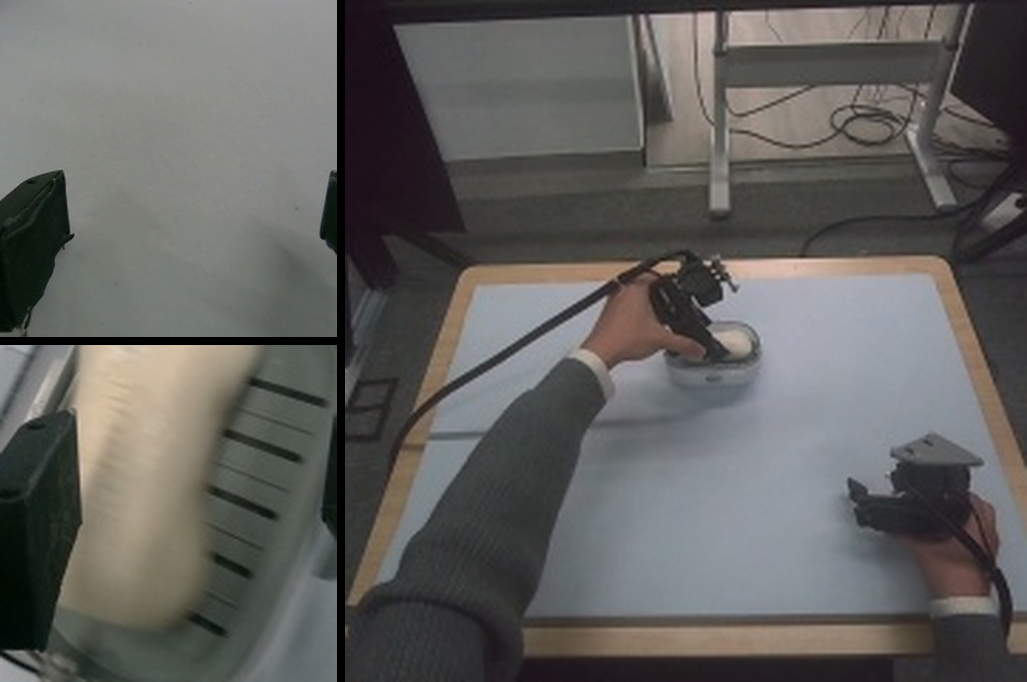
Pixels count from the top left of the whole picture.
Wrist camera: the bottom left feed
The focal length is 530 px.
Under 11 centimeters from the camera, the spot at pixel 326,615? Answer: no
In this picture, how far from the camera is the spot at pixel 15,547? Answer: approx. 7.8 centimeters
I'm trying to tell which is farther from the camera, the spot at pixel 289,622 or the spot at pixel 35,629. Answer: the spot at pixel 289,622
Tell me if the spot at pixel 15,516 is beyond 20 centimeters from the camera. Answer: no
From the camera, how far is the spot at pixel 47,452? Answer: approx. 9.0 centimeters
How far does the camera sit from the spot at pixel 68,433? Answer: approx. 10.1 centimeters
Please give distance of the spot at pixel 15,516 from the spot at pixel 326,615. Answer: approx. 13.6 centimeters
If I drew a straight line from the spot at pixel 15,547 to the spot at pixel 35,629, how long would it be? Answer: approx. 1.4 centimeters
